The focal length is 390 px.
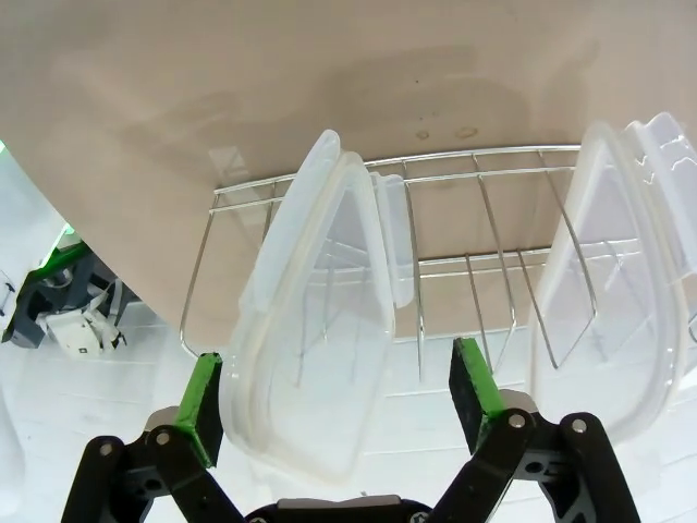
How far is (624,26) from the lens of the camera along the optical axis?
126 mm

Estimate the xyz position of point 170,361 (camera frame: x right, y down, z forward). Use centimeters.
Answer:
(-81.0, 42.3, 165.5)

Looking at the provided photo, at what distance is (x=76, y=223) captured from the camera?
0.25 meters

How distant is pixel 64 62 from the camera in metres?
0.15

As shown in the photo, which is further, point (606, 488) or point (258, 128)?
point (258, 128)

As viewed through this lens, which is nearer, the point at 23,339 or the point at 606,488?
the point at 606,488

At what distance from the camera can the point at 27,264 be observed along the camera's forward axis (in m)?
0.33

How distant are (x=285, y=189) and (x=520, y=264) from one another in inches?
6.81

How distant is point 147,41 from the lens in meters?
0.15

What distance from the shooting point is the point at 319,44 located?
0.506 ft

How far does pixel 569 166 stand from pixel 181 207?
23.9 cm

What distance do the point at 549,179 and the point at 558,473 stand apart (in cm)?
17.0

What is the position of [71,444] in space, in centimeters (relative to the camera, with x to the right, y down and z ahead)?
(-139.6, 88.6, 150.9)

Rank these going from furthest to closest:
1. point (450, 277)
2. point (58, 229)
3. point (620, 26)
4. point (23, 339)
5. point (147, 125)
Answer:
point (23, 339) > point (58, 229) > point (450, 277) > point (147, 125) > point (620, 26)

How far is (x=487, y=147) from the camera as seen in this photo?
0.20m

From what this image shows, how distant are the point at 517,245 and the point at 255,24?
213 millimetres

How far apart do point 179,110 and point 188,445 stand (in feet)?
0.54

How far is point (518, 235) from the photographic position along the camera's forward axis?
0.25m

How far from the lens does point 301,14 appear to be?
0.468ft

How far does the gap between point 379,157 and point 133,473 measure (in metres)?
0.18

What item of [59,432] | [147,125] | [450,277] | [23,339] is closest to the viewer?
[147,125]

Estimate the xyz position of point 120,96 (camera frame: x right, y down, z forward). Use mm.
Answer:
(-120, -91, 171)

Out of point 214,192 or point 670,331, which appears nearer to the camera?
point 670,331
